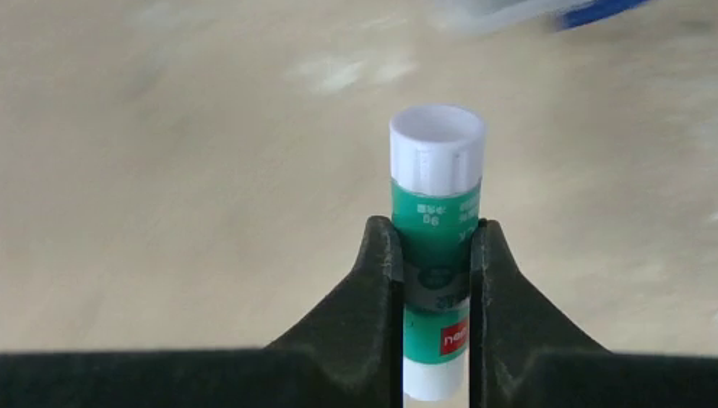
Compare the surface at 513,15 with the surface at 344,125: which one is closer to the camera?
The surface at 513,15.

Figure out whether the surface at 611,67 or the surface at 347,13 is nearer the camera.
The surface at 611,67.

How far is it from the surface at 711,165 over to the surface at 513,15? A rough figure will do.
About 0.09 m.

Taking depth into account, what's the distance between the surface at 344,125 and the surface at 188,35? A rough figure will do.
About 0.07 m.

